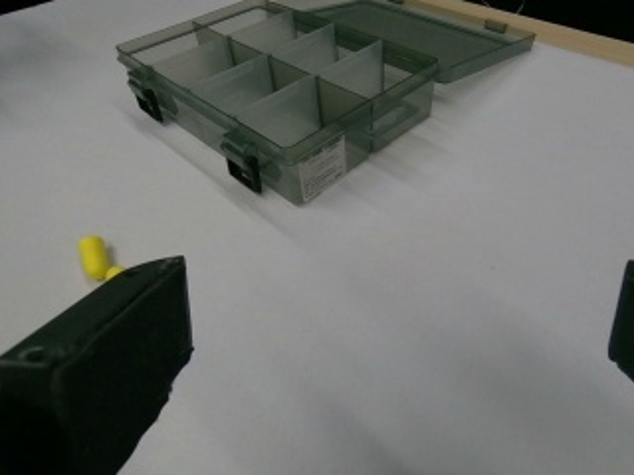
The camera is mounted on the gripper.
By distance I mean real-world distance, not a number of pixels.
need distance the spot at (42, 179) to the spot at (167, 90)
Answer in a sentence. distance from the spot at (42, 179) to the spot at (167, 90) is roughly 100mm
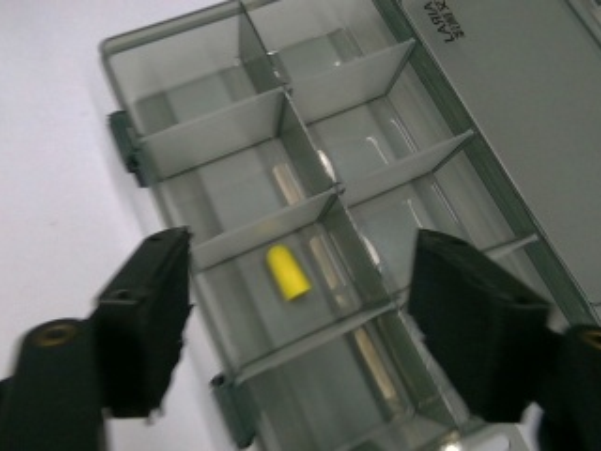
need distance the lid located at (539, 141) to the yellow plug located at (288, 273)
Answer in a sentence. distance from the lid located at (539, 141) to the yellow plug located at (288, 273) is roughly 150mm
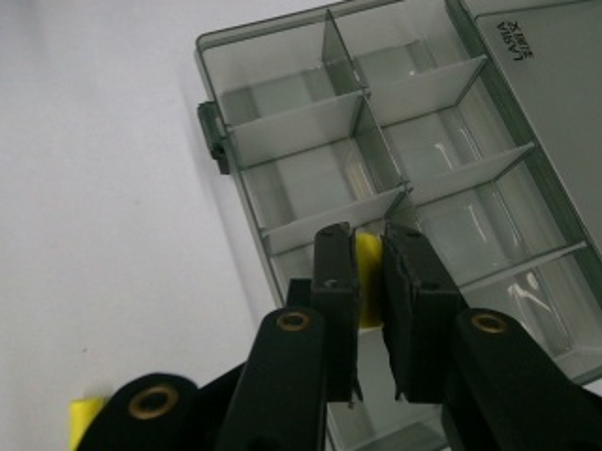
need distance the dividers located at (369, 132) to the spot at (55, 98)
Answer in a sentence. distance from the dividers located at (369, 132) to the spot at (55, 98) is roughly 169mm
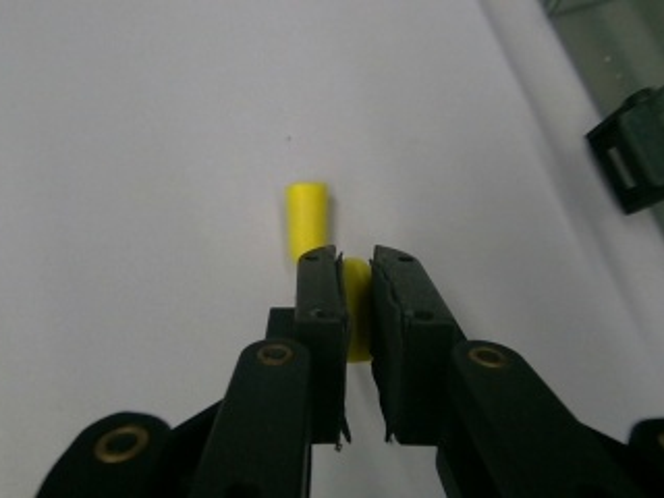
need distance the spot at (635, 92) to the spot at (44, 42)
Answer in a sentence. distance from the spot at (635, 92) to the spot at (44, 42) is roughly 187mm
